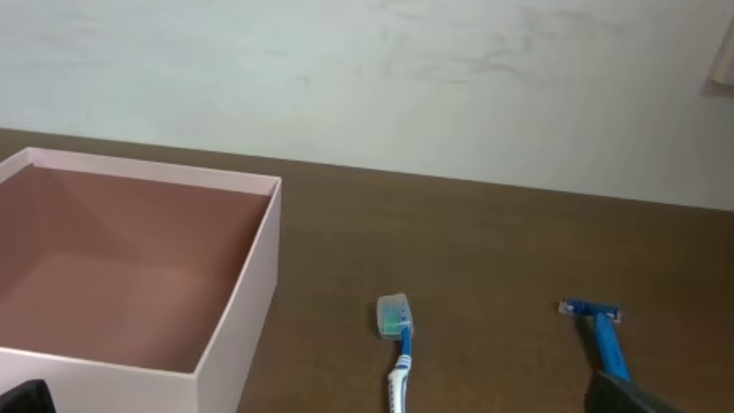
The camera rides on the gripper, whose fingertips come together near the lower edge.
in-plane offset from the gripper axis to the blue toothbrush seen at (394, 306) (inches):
2.4 to the right, 5.6 down
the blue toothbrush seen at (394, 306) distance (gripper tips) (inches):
11.3
